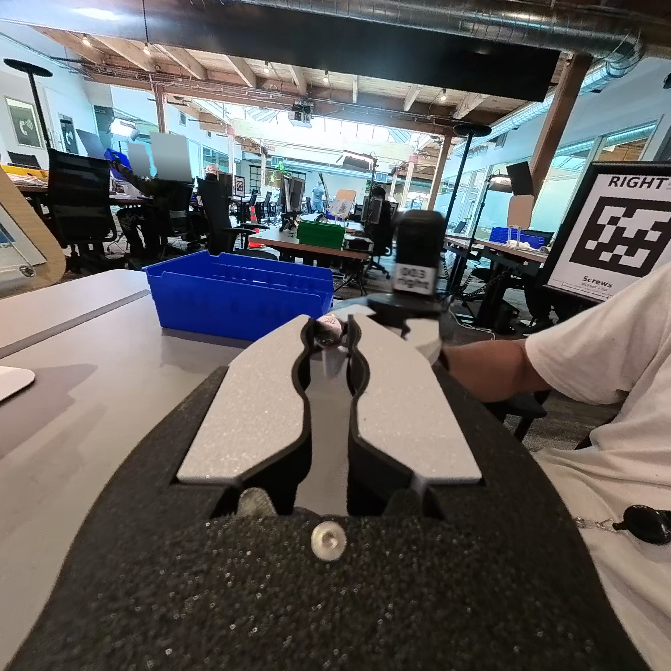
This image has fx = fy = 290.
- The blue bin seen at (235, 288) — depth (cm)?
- 45 cm
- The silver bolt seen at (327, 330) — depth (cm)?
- 14 cm
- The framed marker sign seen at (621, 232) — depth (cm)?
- 66 cm
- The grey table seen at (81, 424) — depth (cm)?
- 29 cm
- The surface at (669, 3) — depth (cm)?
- 269 cm
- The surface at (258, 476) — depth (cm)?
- 6 cm
